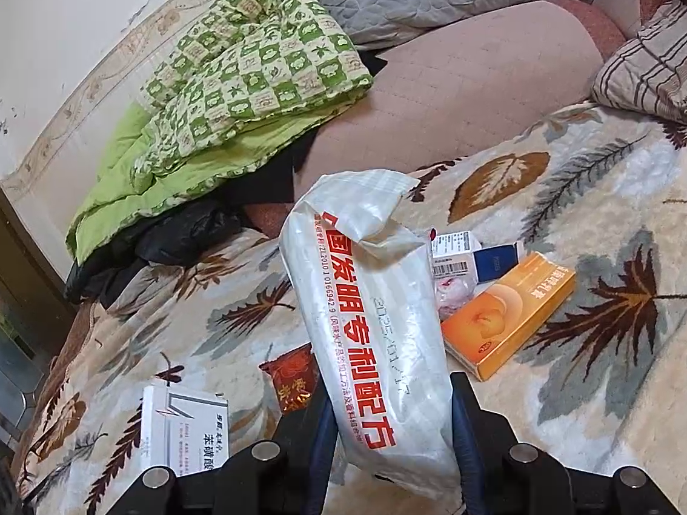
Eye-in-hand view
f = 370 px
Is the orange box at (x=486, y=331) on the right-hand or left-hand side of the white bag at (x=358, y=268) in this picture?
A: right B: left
A
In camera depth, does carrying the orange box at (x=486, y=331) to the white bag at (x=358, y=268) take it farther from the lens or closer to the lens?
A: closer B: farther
A
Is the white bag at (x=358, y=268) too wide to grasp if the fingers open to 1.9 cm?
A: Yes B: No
A
